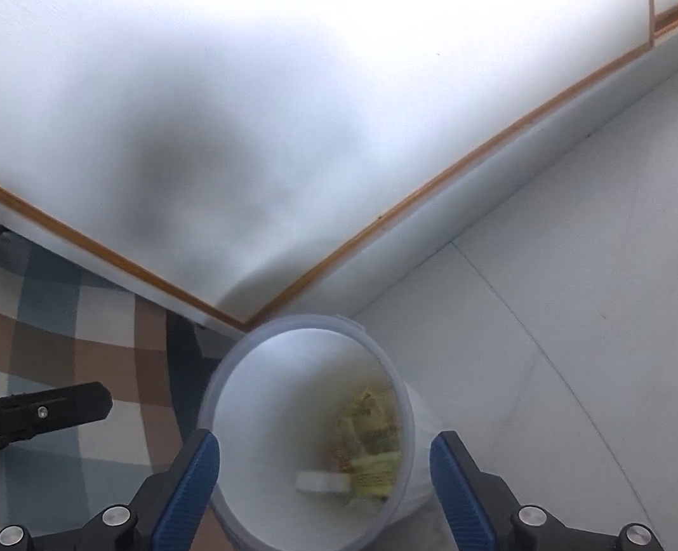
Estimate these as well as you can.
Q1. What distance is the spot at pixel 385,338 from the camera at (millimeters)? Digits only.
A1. 507

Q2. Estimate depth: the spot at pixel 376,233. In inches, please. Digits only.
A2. 17.3

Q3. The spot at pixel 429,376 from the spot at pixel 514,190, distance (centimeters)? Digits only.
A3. 28.3

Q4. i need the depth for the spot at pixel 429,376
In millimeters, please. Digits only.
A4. 457

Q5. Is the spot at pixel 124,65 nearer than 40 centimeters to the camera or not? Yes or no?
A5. Yes

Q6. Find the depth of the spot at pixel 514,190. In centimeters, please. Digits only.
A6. 50.2

